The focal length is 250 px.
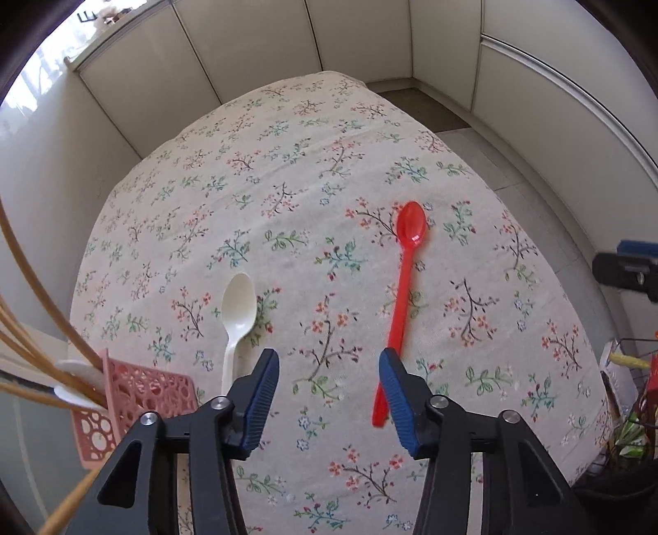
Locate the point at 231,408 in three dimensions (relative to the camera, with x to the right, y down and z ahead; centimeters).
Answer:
(-3.3, 4.0, 7.4)

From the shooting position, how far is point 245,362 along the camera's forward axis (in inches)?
7.83

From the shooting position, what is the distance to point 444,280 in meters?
0.197

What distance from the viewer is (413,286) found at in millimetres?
200

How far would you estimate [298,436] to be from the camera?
17.0 cm

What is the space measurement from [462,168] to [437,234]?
0.346 feet

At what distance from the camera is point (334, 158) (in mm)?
273

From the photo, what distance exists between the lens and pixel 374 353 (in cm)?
18.6

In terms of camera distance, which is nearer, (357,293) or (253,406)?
(253,406)

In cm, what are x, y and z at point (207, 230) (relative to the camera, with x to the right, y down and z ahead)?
(-14.5, -6.8, 26.7)

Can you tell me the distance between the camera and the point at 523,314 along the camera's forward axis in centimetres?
17.3

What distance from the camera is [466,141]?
2.253 ft

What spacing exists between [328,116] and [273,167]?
0.130m

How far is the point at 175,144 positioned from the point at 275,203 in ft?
1.109

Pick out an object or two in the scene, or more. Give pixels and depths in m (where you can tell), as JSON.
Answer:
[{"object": "pink perforated holder", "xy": [123, 405]}, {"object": "floral tablecloth", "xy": [287, 197], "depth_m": 0.260}, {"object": "long red spoon", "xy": [402, 296], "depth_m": 0.191}, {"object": "white spoon", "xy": [237, 317], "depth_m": 0.205}]

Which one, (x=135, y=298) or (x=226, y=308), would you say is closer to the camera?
(x=226, y=308)

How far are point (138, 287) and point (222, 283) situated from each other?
5.55 inches

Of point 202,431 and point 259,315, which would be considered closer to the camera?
point 202,431
